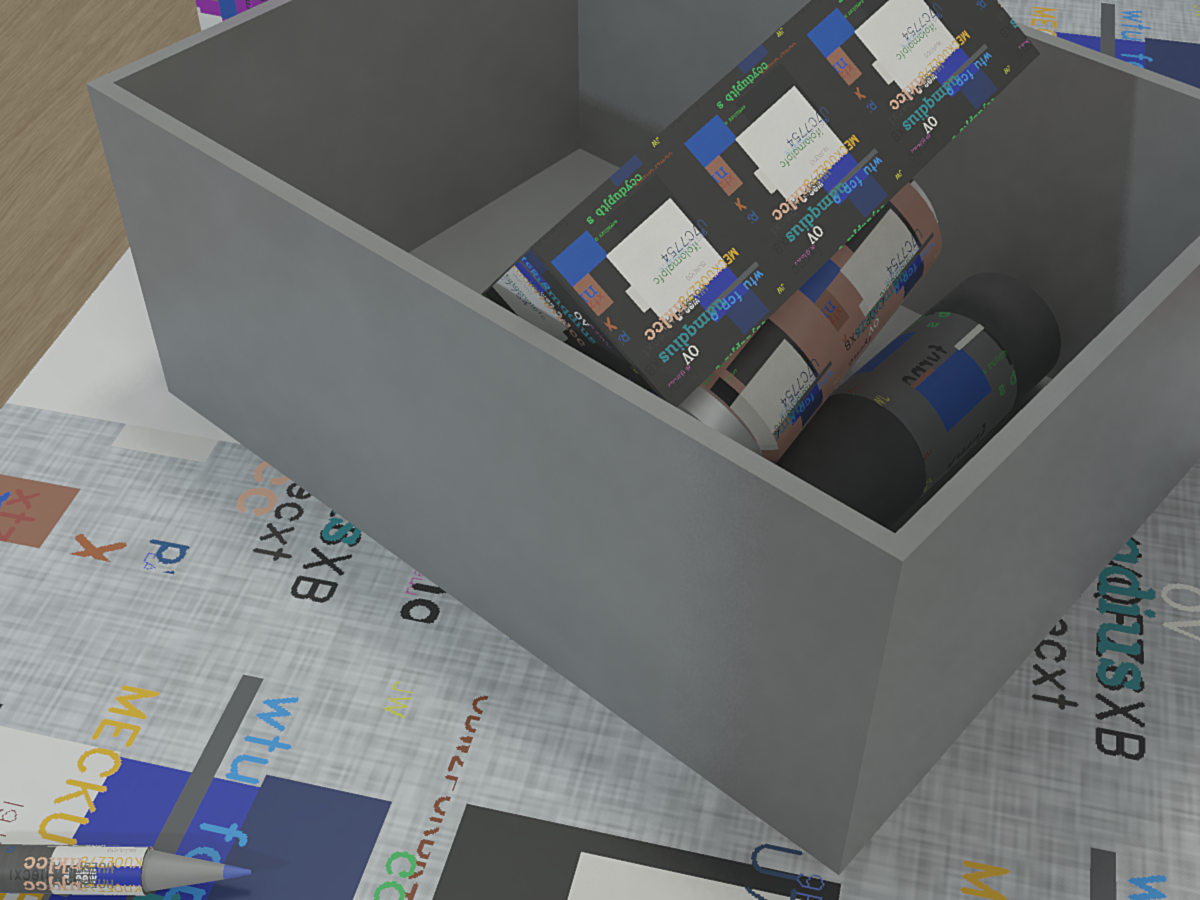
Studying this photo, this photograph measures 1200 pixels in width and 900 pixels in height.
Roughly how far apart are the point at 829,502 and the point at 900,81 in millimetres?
186

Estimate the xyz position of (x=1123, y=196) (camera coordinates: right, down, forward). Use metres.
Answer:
(0.229, -0.111, 0.659)

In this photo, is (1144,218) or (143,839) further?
(1144,218)

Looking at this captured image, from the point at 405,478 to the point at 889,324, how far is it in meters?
0.29

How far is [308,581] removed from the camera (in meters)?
0.65

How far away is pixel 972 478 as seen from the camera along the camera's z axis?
454 mm

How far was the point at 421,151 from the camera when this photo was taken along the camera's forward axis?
0.79m

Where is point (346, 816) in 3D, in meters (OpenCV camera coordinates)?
(-0.095, 0.138, 0.565)

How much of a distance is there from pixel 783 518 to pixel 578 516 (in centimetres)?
10.3

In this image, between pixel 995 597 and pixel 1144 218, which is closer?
pixel 995 597

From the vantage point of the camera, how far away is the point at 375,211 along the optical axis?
0.78m

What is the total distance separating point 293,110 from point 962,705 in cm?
40.3

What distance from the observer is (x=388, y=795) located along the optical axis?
0.57m

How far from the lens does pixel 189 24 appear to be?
290.3 cm

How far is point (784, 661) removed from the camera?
1.632 ft

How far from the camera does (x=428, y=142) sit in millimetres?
787

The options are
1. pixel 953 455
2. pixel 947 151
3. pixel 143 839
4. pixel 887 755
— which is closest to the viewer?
pixel 887 755
